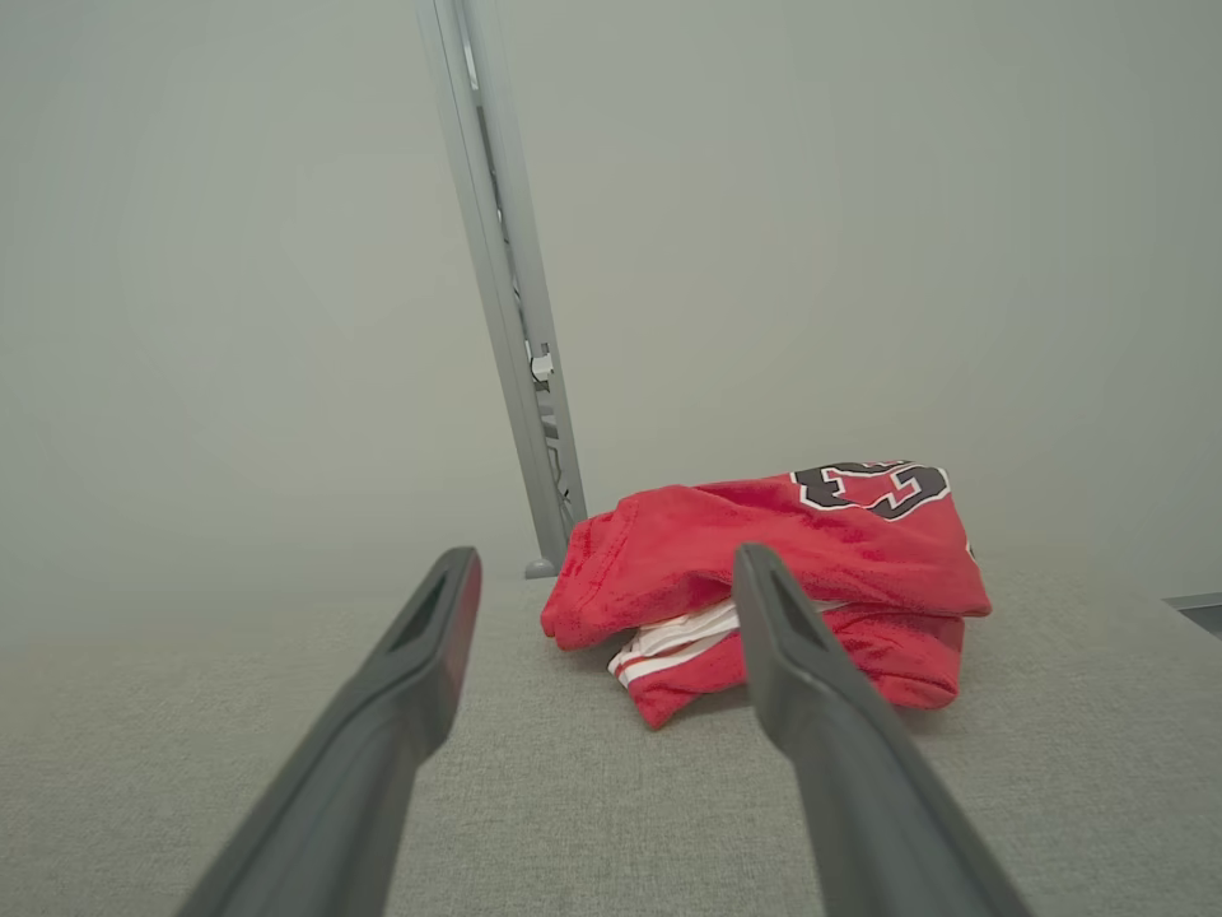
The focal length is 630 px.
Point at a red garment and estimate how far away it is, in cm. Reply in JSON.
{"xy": [856, 520], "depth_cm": 30.8}
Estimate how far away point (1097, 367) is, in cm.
69.2
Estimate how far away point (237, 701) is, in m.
0.384
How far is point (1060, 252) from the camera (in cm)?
64.9
